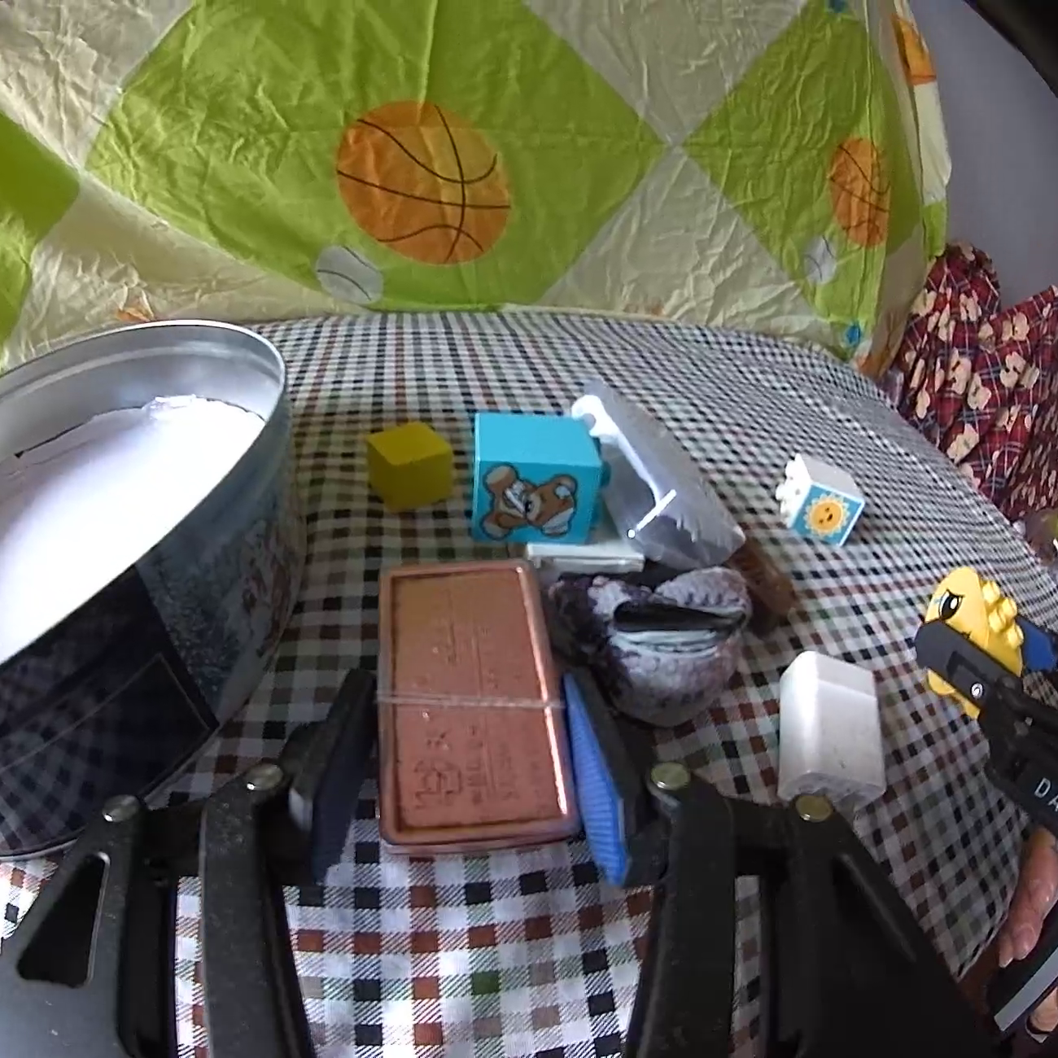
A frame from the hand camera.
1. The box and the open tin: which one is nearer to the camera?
the open tin
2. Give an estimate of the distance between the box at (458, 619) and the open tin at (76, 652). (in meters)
around 0.090 m
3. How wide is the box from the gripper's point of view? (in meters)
around 0.040 m
